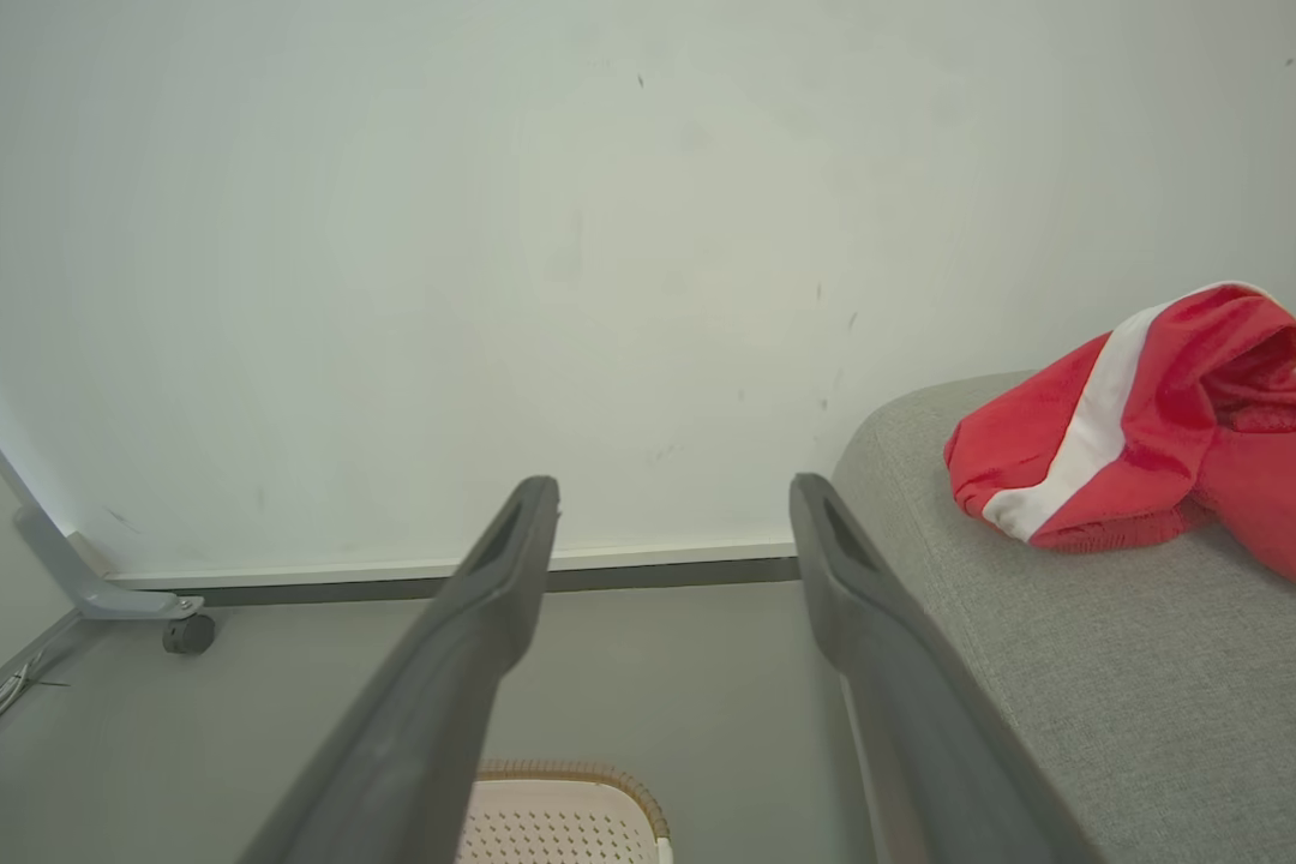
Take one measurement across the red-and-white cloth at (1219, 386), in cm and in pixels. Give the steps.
Real span ≈ 11.4 cm
Opposite edges: (1198, 523), (1236, 283)
Apparent span = √((1236 - 1198)² + (523 - 283)²) = 243 px
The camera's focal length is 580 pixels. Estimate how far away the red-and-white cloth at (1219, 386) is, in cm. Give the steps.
Depth = focal length · real span / apparent span = 580 · 11.4 / 243 = 27.2 cm
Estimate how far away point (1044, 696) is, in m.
0.242
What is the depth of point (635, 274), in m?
0.588
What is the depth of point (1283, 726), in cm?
19.2
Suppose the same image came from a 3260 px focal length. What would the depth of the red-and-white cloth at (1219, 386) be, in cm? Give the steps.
Depth = focal length · real span / apparent span = 3260 · 11.4 / 243 = 152.9 cm
